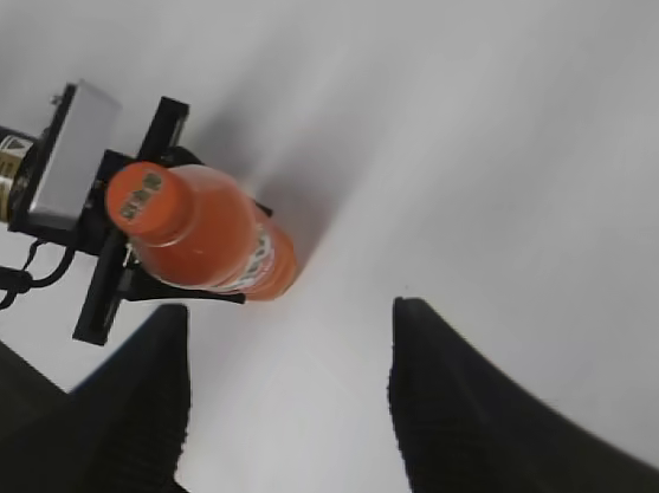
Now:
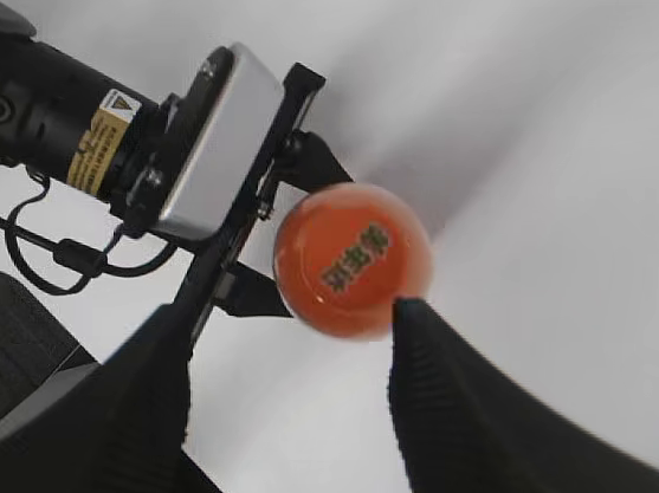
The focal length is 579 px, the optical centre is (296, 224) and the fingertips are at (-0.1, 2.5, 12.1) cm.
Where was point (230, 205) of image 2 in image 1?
[87, 195]
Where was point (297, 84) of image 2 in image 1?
[166, 111]
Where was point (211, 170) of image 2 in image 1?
[64, 170]
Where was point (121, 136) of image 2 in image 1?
[16, 168]
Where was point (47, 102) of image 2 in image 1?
out of view
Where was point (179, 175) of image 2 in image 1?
[40, 177]
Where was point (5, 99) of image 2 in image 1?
out of view
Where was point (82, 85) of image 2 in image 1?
out of view
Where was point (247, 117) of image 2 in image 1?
[91, 129]
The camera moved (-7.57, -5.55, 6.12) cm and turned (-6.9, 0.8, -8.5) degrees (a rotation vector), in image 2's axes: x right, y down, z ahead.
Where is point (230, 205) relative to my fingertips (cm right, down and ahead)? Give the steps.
Same point in image 1: (87, 195)
Lens distortion: small
Corrected for the turn = (87, 195) rotated by (6.9, -0.8, 8.5) degrees = (86, 92)
Shift in x = 86 - 230 = -144 px
Pixels from centre = 86 - 296 = -210 px
Depth = (focal length * move right - pixels from centre * move ahead) / shift = (579 * (-7.57) - (-210) * 6.12) / (-144) = (-4383.03 - (-1285.2)) / (-144) = -3097.83 / (-144) = 21.5 cm
Right of the camera = (x - centre x) * depth / focal length = (230 - 296) * 21.5 / 579 = -2.5 cm
Down from the camera = (y - centre y) * depth / focal length = (205 - 224) * 21.5 / 579 = -0.7 cm
Offset = (right, down, depth) - fingertips = (-2.5, -0.7, 21.5) - (-0.1, 2.5, 12.1) = (-2.4, -3.2, 9.4) cm
Between the fingers? no
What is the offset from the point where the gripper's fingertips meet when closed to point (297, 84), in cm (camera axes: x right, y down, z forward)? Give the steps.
Same point in image 1: (166, 111)
Lens distortion: small
Corrected for the turn = (166, 111) rotated by (6.9, -0.8, 8.5) degrees = (177, 17)
Shift in x = 177 - 297 = -120 px
Pixels from centre = 177 - 296 = -119 px
Depth = (focal length * move right - pixels from centre * move ahead) / shift = (579 * (-7.57) - (-119) * 6.12) / (-120) = (-4383.03 - (-728.28)) / (-120) = -3654.75 / (-120) = 30.5 cm
Right of the camera = (x - centre x) * depth / focal length = (297 - 296) * 30.5 / 579 = 0.1 cm
Down from the camera = (y - centre y) * depth / focal length = (84 - 224) * 30.5 / 579 = -7.4 cm
Offset = (right, down, depth) - fingertips = (0.1, -7.4, 30.5) - (-0.1, 2.5, 12.1) = (0.2, -9.9, 18.4) cm
Between the fingers? no
